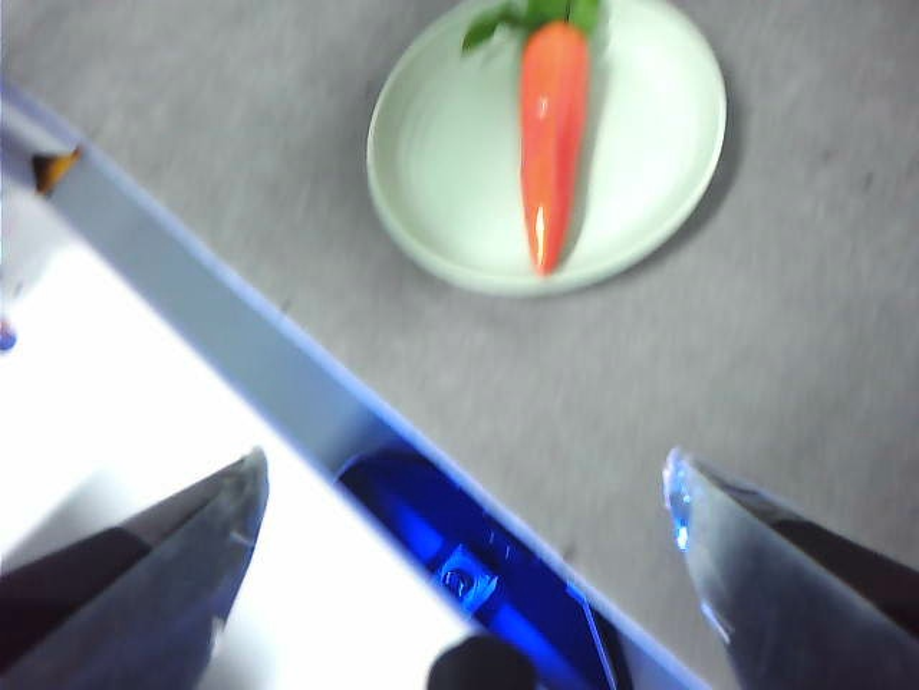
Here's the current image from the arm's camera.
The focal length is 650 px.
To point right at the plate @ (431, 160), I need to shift 23 millimetres to the left and 33 millimetres up.
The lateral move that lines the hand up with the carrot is 45 millimetres to the right.
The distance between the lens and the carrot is 344 millimetres.
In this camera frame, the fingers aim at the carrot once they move up.
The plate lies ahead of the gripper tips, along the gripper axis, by 295 millimetres.
